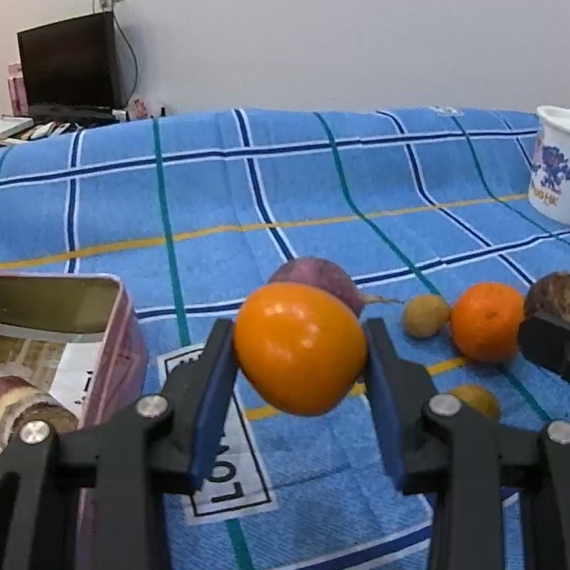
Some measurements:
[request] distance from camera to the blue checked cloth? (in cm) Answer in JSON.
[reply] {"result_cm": 31}
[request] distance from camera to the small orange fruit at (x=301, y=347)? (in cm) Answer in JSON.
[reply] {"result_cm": 10}
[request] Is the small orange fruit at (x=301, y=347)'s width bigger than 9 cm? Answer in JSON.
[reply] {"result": false}
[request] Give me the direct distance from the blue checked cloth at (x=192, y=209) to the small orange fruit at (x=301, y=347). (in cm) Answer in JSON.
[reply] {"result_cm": 24}
